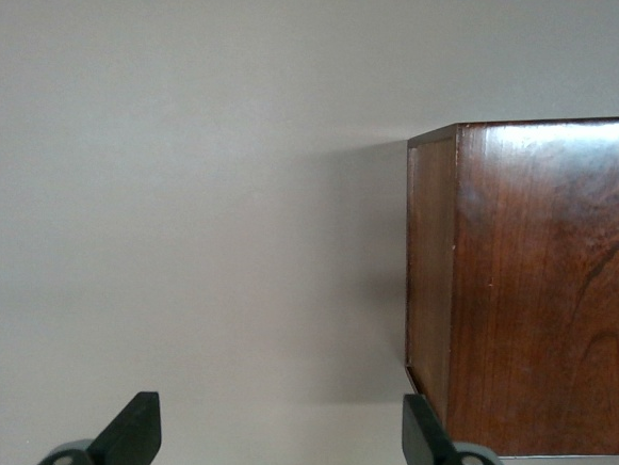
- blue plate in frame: False
